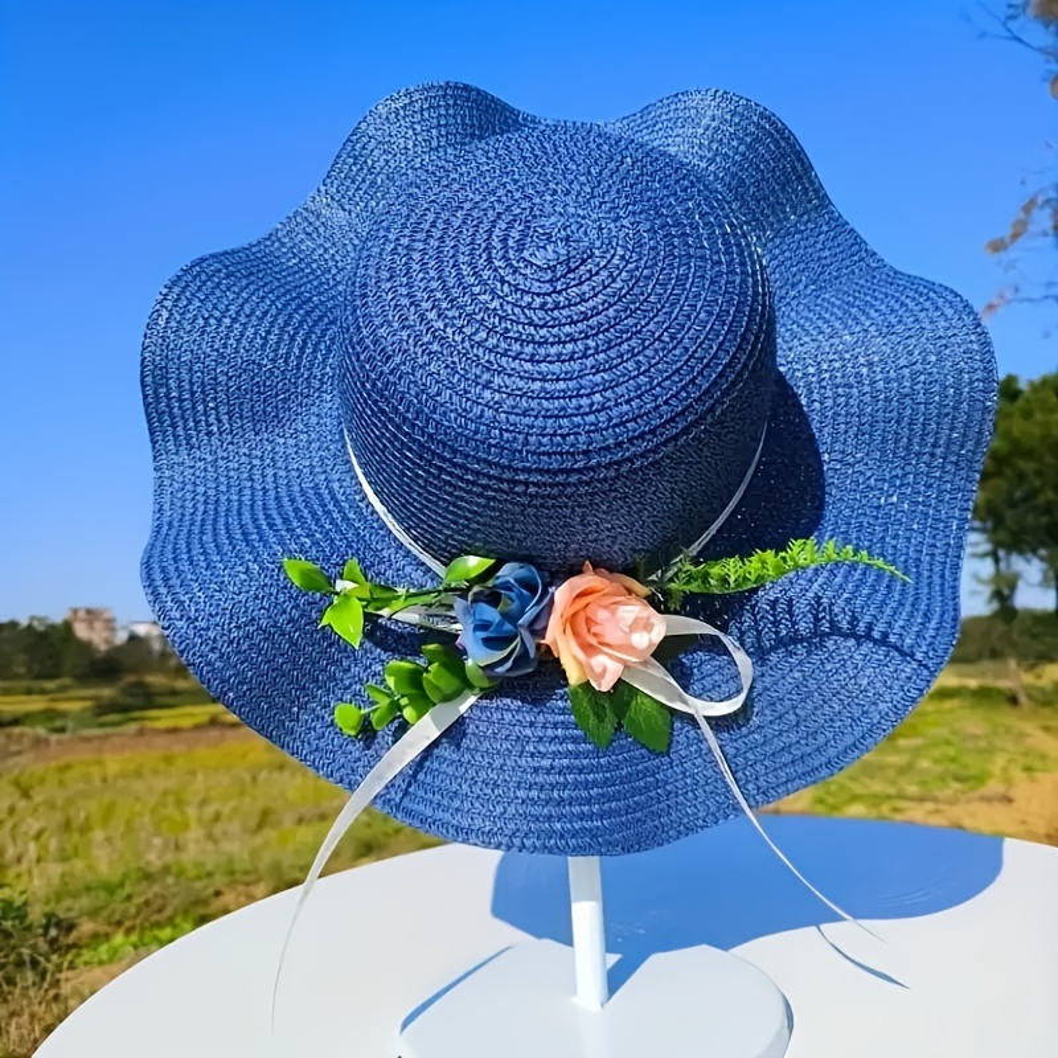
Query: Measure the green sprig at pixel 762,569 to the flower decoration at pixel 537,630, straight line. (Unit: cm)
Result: 9.5 centimeters
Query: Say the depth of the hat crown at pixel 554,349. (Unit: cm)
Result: 69.9 centimeters
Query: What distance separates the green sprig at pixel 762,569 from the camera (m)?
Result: 0.725 meters
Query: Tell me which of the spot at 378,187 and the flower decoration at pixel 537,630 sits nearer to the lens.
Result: the flower decoration at pixel 537,630
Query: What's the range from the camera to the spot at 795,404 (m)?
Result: 0.816 meters
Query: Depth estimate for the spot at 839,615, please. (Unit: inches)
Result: 30.7 inches
